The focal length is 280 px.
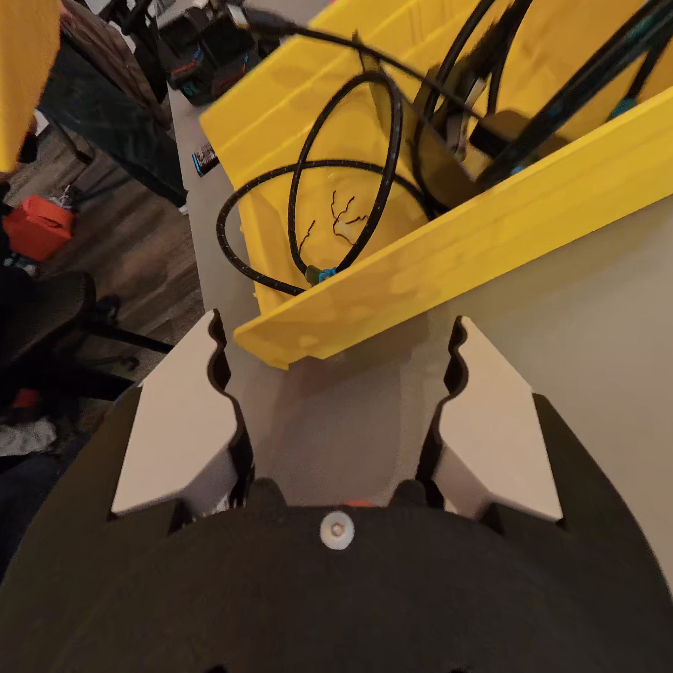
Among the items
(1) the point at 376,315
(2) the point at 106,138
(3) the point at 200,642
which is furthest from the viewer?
(2) the point at 106,138

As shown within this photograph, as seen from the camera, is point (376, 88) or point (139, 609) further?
point (376, 88)

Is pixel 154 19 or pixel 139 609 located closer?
pixel 139 609

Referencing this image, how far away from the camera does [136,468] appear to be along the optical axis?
0.206 feet

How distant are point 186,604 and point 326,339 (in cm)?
15.2

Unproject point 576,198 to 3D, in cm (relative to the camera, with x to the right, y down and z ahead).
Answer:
(11.3, -6.5, 13.3)

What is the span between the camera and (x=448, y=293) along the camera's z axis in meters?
0.186

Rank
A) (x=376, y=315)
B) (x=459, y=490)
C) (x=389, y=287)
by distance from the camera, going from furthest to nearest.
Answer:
(x=376, y=315) → (x=389, y=287) → (x=459, y=490)

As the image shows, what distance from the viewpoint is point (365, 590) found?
0.043m

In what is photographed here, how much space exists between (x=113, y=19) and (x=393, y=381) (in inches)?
97.53

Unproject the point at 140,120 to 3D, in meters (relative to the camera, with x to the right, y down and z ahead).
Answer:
(-0.867, -0.956, 1.247)

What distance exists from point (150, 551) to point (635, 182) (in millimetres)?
227

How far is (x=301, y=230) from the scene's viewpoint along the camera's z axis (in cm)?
28.2

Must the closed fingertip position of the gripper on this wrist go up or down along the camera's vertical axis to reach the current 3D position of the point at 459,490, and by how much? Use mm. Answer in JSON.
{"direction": "down", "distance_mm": 51}

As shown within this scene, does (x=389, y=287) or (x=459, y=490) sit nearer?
(x=459, y=490)

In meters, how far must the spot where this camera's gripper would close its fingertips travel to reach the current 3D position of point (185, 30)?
0.611

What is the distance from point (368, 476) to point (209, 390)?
0.146 meters

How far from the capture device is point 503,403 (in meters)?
0.080

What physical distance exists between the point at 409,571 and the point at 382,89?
28.8 centimetres

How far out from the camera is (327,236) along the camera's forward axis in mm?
268

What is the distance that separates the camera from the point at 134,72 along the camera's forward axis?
1372 millimetres

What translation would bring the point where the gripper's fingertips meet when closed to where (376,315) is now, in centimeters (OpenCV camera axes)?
(2.5, 0.1, 2.7)

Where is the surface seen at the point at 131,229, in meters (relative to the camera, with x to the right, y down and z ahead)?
(-1.425, -0.746, 1.967)

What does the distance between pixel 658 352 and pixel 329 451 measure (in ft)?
0.661

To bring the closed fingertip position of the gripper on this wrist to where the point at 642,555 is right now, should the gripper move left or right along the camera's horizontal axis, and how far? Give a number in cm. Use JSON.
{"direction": "right", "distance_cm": 5.4}

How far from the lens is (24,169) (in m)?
3.465

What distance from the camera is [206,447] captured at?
6.7 centimetres
